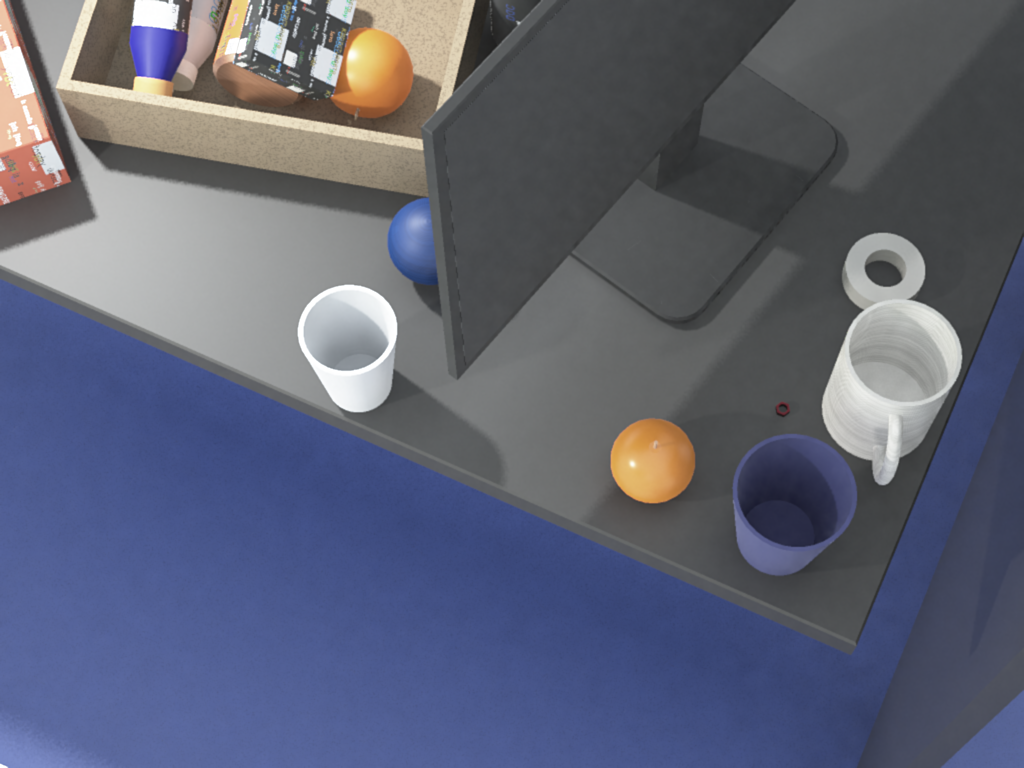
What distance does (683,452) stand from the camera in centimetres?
133.4

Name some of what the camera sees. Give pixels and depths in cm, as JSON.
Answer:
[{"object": "mug", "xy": [895, 369], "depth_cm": 140.6}, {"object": "cup", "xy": [351, 344], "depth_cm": 140.2}]

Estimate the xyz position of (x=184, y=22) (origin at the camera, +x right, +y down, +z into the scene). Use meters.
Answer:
(-0.255, -0.282, 1.447)

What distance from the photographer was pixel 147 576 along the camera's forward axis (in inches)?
82.25

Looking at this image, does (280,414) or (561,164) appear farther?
(280,414)

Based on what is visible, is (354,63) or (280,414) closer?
(354,63)

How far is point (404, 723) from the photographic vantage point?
202.3cm

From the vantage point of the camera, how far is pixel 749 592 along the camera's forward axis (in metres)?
1.346

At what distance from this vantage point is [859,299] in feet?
4.663

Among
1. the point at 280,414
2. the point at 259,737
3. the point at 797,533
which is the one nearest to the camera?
the point at 797,533

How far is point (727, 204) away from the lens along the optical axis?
4.773 ft

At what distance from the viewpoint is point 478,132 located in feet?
3.399

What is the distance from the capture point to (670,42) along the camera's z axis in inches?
48.10

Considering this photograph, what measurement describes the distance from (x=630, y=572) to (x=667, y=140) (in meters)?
0.821

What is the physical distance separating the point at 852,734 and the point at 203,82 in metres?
1.013

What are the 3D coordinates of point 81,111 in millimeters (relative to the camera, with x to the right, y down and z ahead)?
(-337, -213, 1454)

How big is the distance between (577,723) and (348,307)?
0.811 m

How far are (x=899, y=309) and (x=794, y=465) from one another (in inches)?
5.27
